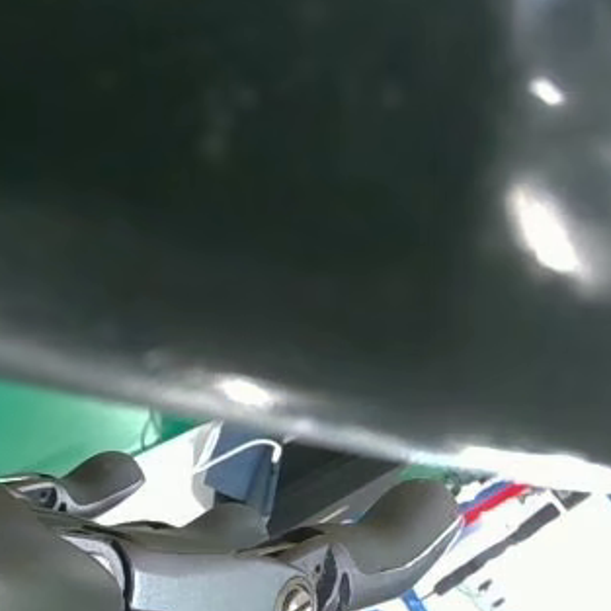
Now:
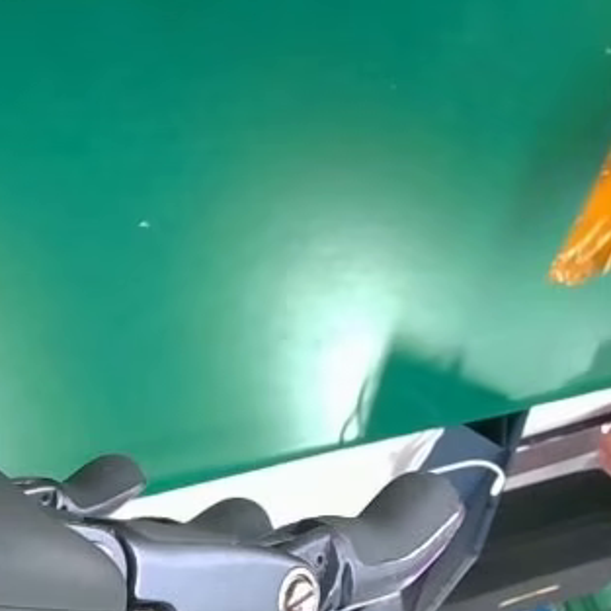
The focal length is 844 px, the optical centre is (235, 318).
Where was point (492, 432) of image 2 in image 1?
hidden
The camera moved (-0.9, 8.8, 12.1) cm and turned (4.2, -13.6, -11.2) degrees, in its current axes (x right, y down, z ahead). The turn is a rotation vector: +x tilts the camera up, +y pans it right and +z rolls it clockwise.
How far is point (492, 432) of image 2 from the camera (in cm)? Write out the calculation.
Same point in image 1: hidden, so can't triangulate
Estimated depth ≈ 76.3 cm
